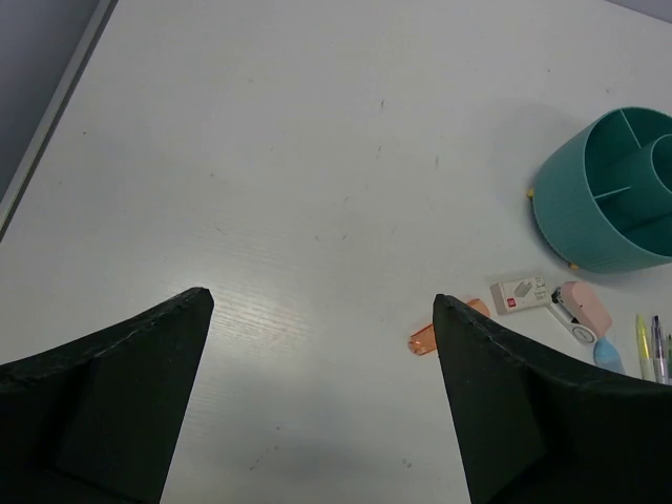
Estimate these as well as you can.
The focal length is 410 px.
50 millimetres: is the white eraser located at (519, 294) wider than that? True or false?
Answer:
false
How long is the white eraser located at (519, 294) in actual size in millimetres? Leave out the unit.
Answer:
55
